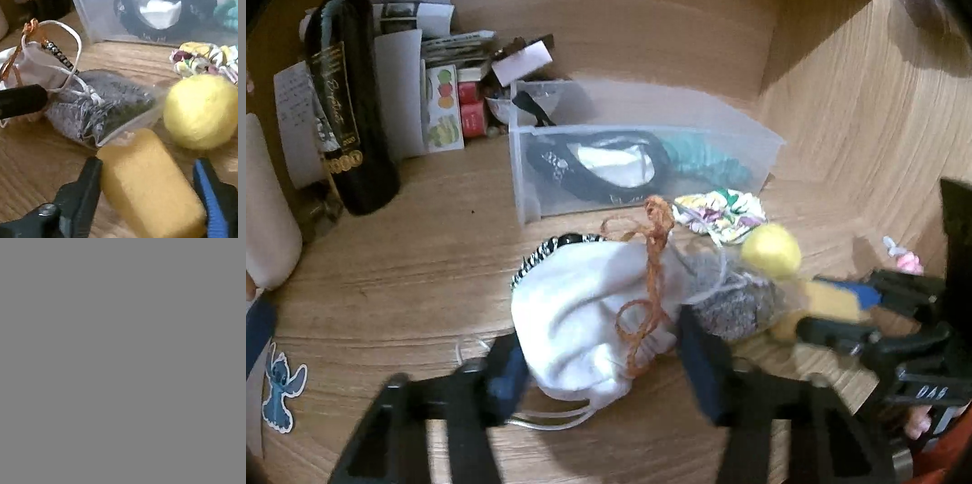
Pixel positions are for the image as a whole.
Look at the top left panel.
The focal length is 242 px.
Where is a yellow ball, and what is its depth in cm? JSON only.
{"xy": [202, 112], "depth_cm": 12.6}
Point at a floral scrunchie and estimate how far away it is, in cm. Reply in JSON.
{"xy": [231, 69], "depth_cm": 16.1}
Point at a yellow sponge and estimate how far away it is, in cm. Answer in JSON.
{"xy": [153, 190], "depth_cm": 10.1}
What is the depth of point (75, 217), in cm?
7.4
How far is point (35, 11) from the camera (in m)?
0.368
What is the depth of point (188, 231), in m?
0.088
